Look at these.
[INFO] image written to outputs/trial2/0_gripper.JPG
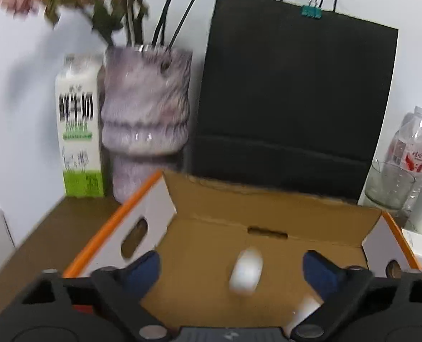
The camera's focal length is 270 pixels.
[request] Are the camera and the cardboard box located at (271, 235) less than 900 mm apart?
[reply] Yes.
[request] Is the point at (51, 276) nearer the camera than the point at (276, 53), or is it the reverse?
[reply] The point at (51, 276).
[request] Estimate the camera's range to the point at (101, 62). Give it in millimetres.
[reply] 363 mm.
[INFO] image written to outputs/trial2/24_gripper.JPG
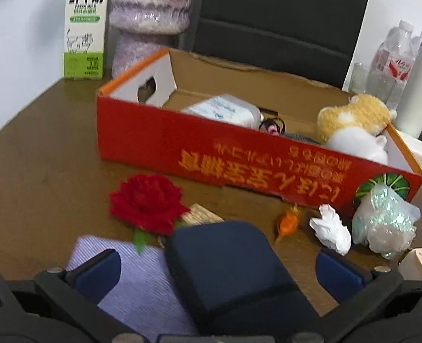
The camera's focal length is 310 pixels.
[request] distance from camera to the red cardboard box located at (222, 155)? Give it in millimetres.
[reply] 274 mm.
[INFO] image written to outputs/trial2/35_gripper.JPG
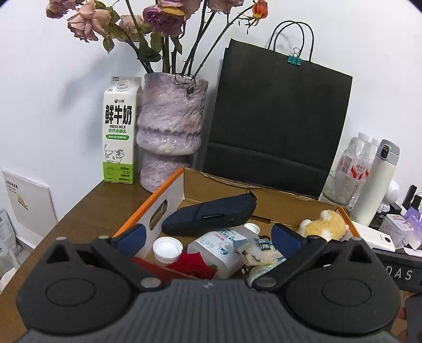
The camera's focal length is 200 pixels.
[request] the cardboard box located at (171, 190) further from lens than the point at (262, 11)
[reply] Yes.
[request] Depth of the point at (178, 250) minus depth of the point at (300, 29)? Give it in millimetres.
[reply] -89 mm.
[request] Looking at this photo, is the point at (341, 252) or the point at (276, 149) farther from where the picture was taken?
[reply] The point at (276, 149).
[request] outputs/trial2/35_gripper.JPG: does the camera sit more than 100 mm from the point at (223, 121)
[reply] Yes.
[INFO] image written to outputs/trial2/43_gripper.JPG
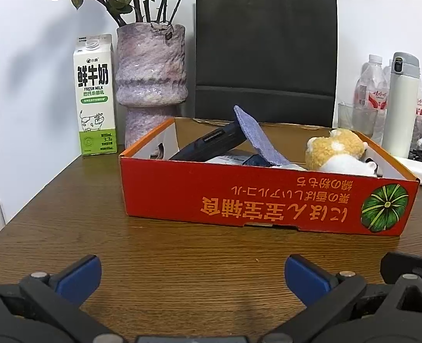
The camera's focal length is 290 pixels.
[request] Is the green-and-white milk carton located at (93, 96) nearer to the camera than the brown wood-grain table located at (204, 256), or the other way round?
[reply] The brown wood-grain table.
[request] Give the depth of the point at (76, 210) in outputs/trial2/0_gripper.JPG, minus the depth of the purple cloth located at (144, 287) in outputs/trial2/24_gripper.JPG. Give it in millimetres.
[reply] 204 mm.
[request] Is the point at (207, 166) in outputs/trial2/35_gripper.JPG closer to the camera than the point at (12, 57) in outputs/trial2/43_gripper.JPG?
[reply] Yes.
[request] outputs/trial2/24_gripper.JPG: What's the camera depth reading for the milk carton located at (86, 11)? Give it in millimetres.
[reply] 424 mm.
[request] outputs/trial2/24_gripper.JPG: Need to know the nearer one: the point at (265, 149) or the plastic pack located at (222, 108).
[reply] The point at (265, 149).
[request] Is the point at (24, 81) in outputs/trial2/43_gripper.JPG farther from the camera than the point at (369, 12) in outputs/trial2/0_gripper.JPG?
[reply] Yes.
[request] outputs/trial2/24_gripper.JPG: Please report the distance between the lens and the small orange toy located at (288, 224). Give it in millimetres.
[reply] 252 mm.
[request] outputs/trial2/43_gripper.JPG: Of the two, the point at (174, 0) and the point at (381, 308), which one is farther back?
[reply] The point at (174, 0).
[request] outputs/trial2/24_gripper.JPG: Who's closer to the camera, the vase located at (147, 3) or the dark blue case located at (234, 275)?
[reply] The dark blue case.
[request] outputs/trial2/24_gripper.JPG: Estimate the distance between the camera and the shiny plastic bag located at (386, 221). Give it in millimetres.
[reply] 224 mm.
